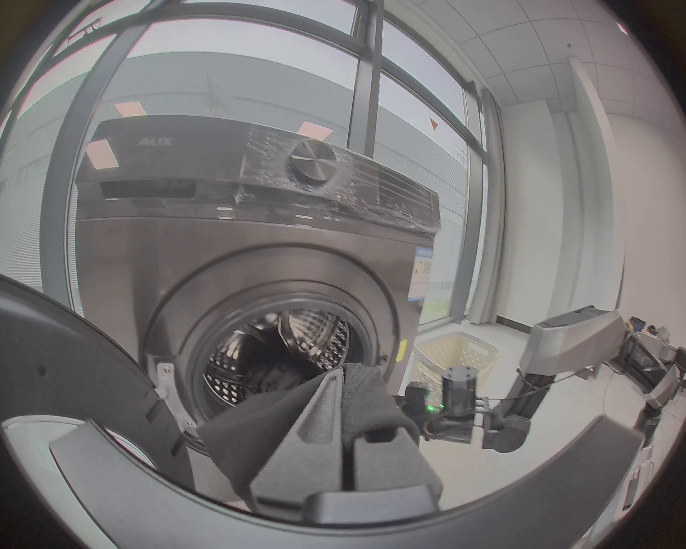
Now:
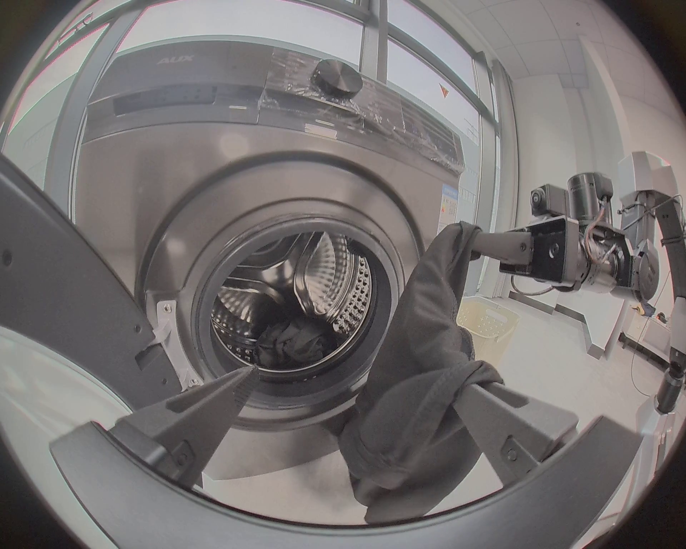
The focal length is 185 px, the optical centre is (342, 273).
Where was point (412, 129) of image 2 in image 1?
[387, 202]
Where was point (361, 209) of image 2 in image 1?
[335, 285]
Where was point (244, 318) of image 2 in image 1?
[231, 355]
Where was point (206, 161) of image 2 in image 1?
[194, 253]
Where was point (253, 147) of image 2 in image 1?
[235, 241]
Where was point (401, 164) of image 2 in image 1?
[374, 239]
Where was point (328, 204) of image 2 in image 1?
[304, 283]
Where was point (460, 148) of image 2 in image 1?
[437, 208]
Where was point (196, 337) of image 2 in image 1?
[192, 391]
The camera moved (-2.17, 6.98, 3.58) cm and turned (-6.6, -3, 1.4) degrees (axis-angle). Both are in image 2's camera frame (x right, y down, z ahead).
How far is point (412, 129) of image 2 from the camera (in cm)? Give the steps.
Match in image 1: (387, 202)
Lens distortion: too large to triangulate
Depth by eye: about 22.2 cm
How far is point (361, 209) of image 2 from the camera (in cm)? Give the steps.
Match in image 1: (335, 285)
Lens distortion: small
Without the rotation = (335, 285) rotated by (6.6, 3, -1.4) degrees = (345, 264)
Disparity in y = 264 - 209 = 55 px
Pixels from centre = 264 - 273 = -9 px
Depth = (focal length * move down - pixels from centre * move ahead) / disparity = (185 * 6.98 - (-9) * 3.58) / 55 = (1291.3 - (-32.22)) / 55 = 1323.52 / 55 = 24.1 cm
